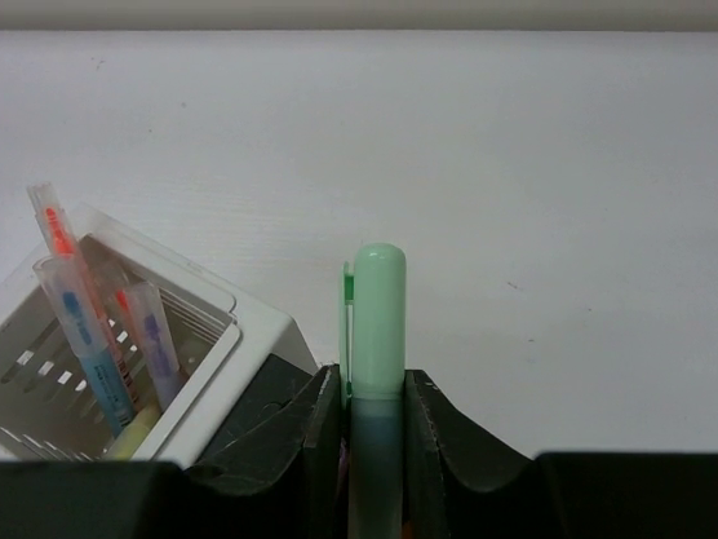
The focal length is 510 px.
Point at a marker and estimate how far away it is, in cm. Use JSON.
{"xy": [58, 274], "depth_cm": 17.8}
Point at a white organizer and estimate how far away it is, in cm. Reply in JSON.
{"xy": [30, 401], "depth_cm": 20.2}
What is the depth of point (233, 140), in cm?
38.8
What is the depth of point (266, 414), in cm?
15.9
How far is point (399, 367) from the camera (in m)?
0.13
